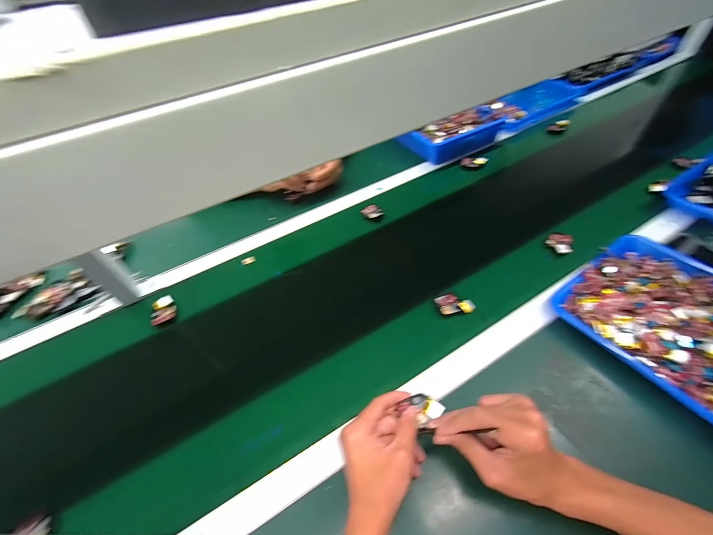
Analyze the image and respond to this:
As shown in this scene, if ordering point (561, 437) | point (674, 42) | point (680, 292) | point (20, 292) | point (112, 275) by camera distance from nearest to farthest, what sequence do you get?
point (561, 437) < point (680, 292) < point (112, 275) < point (20, 292) < point (674, 42)

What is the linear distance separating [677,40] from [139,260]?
186.6cm

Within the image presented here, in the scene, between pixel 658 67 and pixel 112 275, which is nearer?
pixel 112 275

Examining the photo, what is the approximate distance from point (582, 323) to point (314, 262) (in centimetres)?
48.3

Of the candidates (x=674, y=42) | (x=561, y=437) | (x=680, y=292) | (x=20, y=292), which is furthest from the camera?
(x=674, y=42)

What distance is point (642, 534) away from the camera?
0.893 feet

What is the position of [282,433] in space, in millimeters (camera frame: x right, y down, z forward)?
(-108, 242, 445)

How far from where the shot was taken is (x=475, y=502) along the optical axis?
0.340 metres

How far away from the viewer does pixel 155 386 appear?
0.682 m

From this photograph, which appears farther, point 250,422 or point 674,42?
point 674,42

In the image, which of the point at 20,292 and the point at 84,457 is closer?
the point at 84,457

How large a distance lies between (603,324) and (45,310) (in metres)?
0.938

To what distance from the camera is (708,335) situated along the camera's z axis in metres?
0.396

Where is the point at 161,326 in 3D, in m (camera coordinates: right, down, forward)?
(-0.349, 0.106, 0.546)

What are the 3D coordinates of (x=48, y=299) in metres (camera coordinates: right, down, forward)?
(-0.585, 0.060, 0.580)

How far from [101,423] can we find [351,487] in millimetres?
548

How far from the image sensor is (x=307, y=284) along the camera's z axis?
2.186ft

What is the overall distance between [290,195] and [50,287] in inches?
20.11

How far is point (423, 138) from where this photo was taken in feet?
2.475

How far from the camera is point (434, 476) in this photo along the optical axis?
0.359 metres

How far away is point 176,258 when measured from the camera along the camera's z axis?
73.0 centimetres

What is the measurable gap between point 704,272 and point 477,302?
1.099 feet

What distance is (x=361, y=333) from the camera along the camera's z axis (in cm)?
65.7
